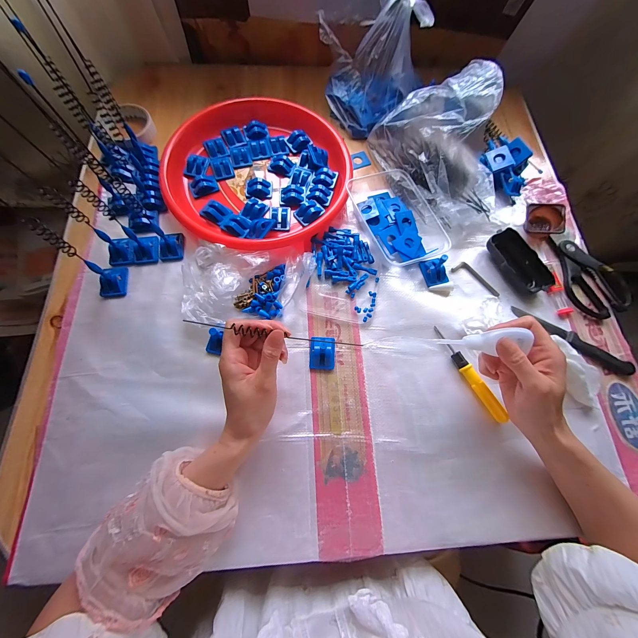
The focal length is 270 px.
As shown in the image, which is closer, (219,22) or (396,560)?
(396,560)

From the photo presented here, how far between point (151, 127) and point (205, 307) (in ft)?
1.228

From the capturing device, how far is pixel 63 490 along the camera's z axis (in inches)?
12.22

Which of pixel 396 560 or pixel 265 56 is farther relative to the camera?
pixel 265 56

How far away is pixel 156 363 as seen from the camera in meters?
0.360

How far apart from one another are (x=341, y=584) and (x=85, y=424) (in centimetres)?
37.4

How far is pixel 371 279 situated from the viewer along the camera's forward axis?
412 millimetres

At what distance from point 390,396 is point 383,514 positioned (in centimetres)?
13.6

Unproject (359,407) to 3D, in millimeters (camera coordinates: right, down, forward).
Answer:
(54, 118, 355)

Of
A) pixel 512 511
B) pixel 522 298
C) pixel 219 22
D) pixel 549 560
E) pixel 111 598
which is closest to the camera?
pixel 111 598

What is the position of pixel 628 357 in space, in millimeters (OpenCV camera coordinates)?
(454, 57, 393)

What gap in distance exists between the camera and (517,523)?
1.037ft

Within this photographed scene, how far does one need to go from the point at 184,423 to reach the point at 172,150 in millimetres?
415

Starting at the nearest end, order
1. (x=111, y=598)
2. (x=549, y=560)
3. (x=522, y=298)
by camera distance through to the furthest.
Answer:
(x=111, y=598), (x=549, y=560), (x=522, y=298)

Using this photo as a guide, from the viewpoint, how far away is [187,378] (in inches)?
14.00

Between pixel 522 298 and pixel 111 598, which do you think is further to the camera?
pixel 522 298

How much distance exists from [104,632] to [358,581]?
261mm

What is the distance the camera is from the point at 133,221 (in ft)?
1.390

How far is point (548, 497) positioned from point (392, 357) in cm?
24.2

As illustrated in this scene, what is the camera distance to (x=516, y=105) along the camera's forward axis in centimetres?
56.8

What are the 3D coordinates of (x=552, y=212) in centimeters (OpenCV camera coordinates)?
(38.5, -17.6, 44.2)

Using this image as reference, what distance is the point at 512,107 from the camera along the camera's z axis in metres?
0.566

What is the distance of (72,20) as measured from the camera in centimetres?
45.5
